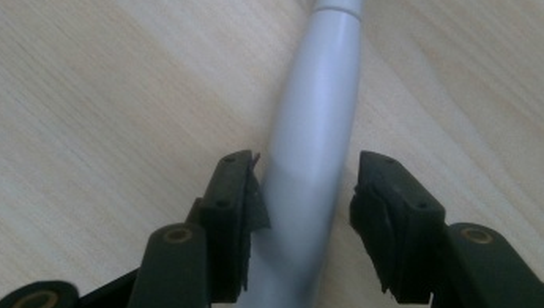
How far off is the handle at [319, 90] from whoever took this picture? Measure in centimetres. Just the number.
11.2
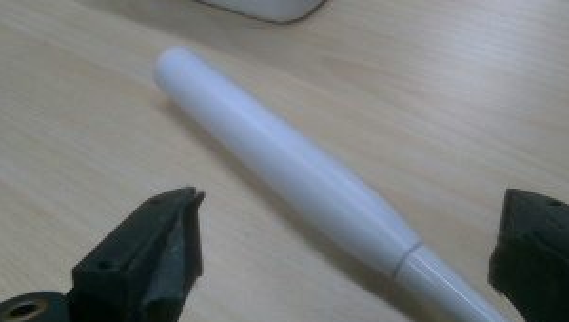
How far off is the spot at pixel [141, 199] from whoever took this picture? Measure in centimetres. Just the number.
17.8
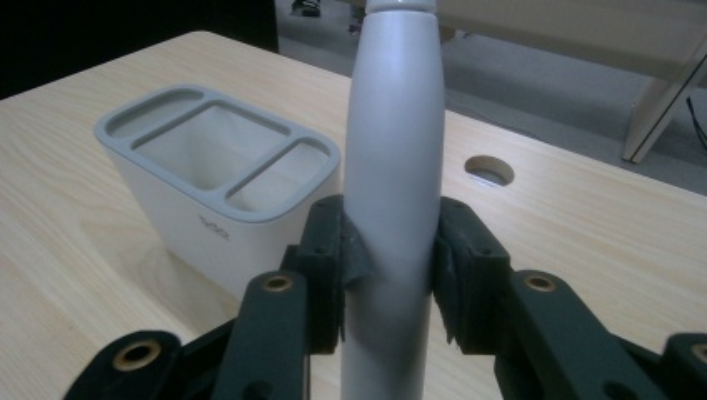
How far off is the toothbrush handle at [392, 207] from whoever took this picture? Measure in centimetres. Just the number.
8.5
